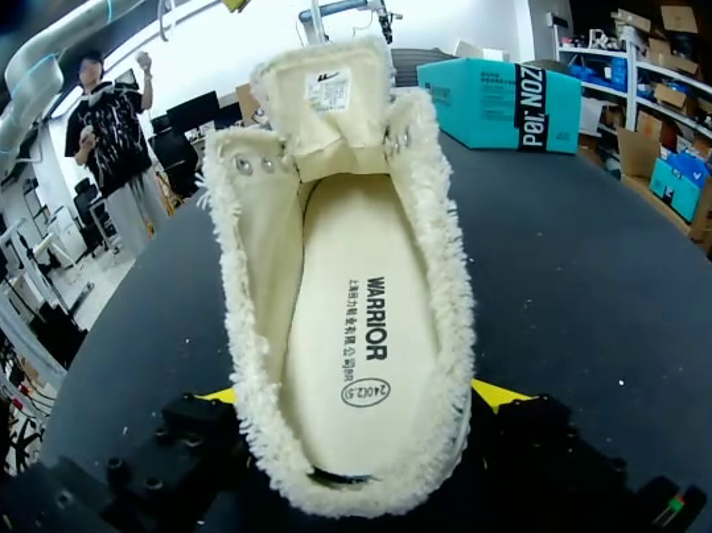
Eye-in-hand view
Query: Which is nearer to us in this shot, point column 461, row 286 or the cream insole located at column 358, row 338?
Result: point column 461, row 286
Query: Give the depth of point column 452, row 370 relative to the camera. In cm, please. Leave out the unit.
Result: 6.4
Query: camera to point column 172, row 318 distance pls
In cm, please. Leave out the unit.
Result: 17.1
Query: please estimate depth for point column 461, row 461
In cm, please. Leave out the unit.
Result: 7.6
